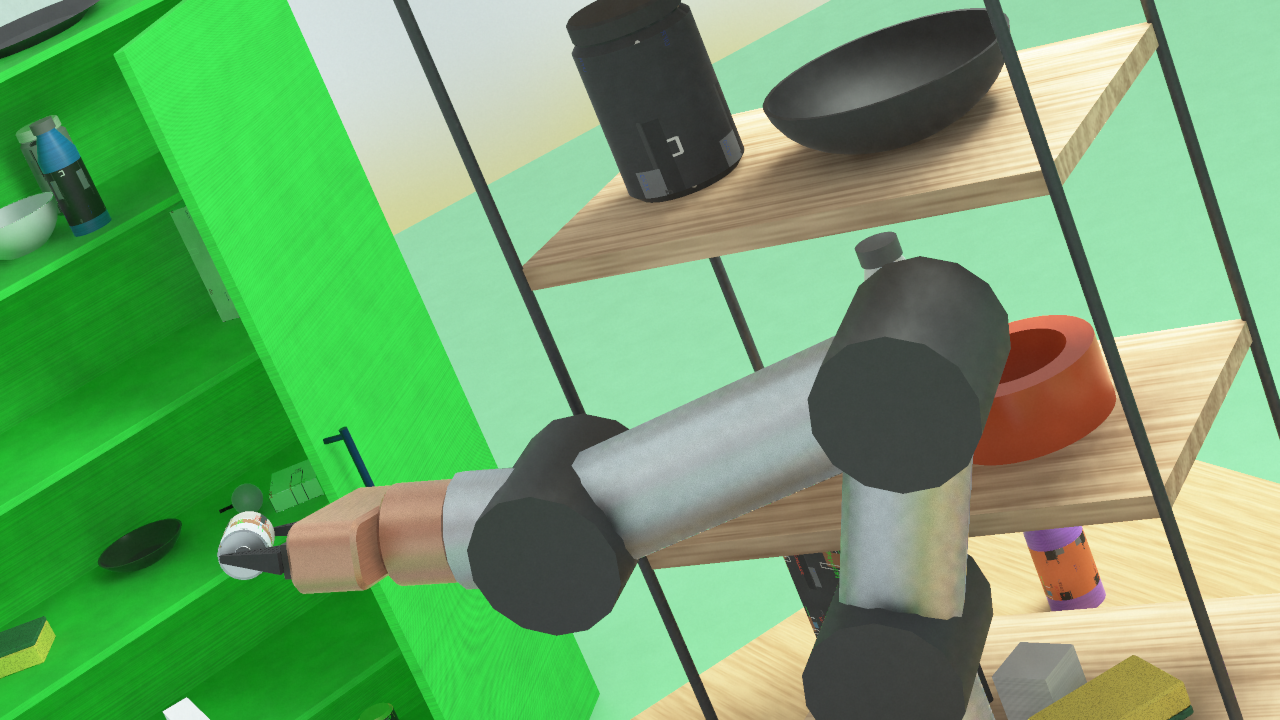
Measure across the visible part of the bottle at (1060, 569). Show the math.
Physical span ≈ 4.2 cm
Opposite edges: (1039, 577), (1093, 558)
Apparent span = √((1093 - 1039)² + (577 - 558)²) = 57 px
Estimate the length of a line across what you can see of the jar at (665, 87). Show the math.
Physical span ≈ 8.1 cm
Opposite edges: (597, 115), (713, 69)
Apparent span = √((713 - 597)² + (115 - 69)²) = 125 px
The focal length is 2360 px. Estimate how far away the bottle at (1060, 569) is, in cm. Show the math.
Distance from the camera = focal length × physical span / apparent span = 2360 × 4.2 / 57 = 173.9 cm
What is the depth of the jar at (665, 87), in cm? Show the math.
Distance from the camera = focal length × physical span / apparent span = 2360 × 8.1 / 125 = 152.9 cm
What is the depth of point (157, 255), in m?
3.30
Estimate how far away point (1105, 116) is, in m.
1.41
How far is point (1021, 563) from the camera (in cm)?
187.6
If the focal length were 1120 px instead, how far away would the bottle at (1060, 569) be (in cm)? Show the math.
Distance from the camera = focal length × physical span / apparent span = 1120 × 4.2 / 57 = 82.5 cm
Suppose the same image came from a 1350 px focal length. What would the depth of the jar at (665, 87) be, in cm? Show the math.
Distance from the camera = focal length × physical span / apparent span = 1350 × 8.1 / 125 = 87.5 cm
